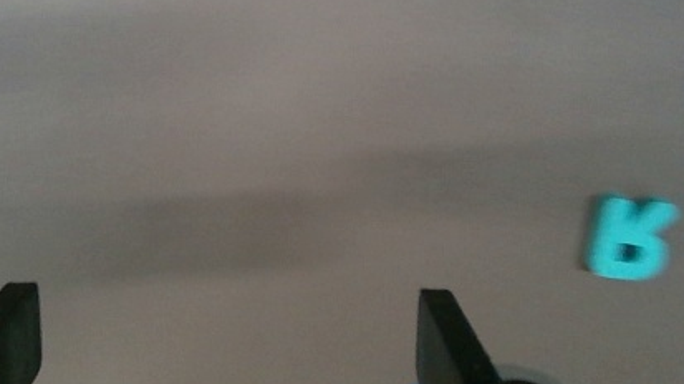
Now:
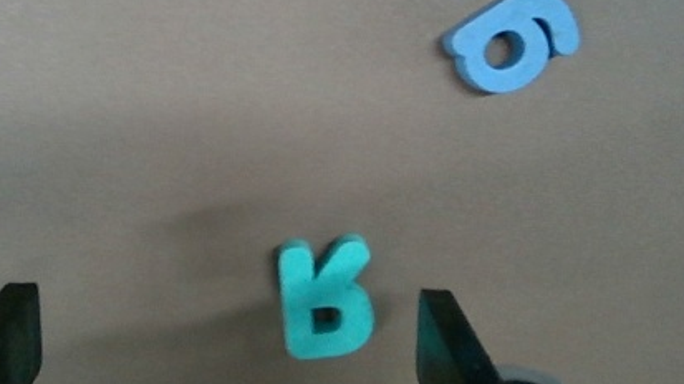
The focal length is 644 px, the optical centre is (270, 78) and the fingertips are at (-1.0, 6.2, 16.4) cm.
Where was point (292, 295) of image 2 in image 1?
[605, 231]
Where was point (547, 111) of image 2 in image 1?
out of view
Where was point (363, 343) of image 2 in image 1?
[658, 274]
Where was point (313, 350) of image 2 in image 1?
[614, 272]
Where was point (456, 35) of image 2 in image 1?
out of view
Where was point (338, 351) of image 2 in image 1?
[635, 277]
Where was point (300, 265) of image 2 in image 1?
[623, 212]
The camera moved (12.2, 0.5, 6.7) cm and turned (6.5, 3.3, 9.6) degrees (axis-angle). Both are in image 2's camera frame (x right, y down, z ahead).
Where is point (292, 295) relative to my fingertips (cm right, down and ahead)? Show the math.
Same point in image 1: (605, 231)
Lens distortion: small
With the camera's turn undone = (605, 231) rotated by (-6.5, -3.3, -9.6) degrees = (595, 249)
Shift in x = 595 - 292 = 303 px
Pixels from centre = 595 - 270 = 325 px
Depth = (focal length * move right - pixels from centre * move ahead) / shift = (644 * 12.2 - 325 * 6.7) / 303 = (7856.8 - 2177.5) / 303 = 5679.3 / 303 = 18.7 cm
Right of the camera = (x - centre x) * depth / focal length = (292 - 270) * 18.7 / 644 = 0.6 cm
Down from the camera = (y - centre y) * depth / focal length = (295 - 78) * 18.7 / 644 = 6.3 cm
From the fingertips = (right, down, depth) - fingertips = (0.6, 6.3, 18.7) - (-1.0, 6.2, 16.4) = (1.6, 0.1, 2.3) cm
Between the fingers? no
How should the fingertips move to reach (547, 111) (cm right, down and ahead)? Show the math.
Same point in image 1: out of view, so can't triangulate
Depth: about 18.4 cm
Right of the camera = (x - centre x) * depth / focal length = (547 - 270) * 18.4 / 644 = 7.9 cm
Down from the camera = (y - centre y) * depth / focal length = (111 - 78) * 18.4 / 644 = 0.9 cm
From the fingertips = (right, down, depth) - fingertips = (7.9, 0.9, 18.4) - (-1.0, 6.2, 16.4) = (8.9, -5.3, 2.0) cm
Between the fingers? no
